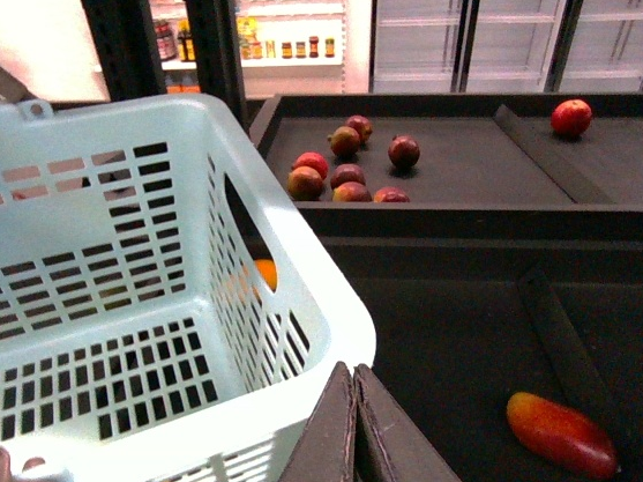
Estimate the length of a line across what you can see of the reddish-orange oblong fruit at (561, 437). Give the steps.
True span ~ 6.2 cm
Endpoints: (551, 459), (575, 411)
Span in the image = sqrt((575 - 551)**2 + (459 - 411)**2) = 54 px
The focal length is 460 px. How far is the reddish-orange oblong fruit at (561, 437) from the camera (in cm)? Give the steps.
Depth = focal length * true span / span in the image = 460 * 6.2 / 54 = 52.8 cm
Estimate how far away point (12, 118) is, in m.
0.31
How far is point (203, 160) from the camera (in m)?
0.35
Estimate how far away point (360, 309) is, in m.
0.19
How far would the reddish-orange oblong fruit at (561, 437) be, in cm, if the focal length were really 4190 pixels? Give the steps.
Depth = focal length * true span / span in the image = 4190 * 6.2 / 54 = 481.1 cm
